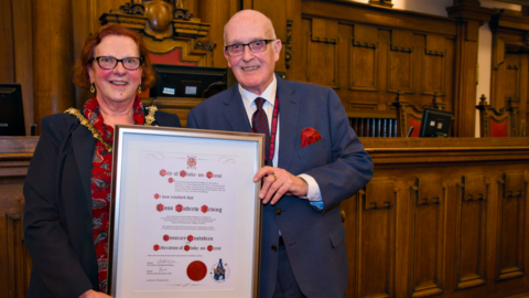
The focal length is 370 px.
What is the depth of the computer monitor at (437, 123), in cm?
359.0
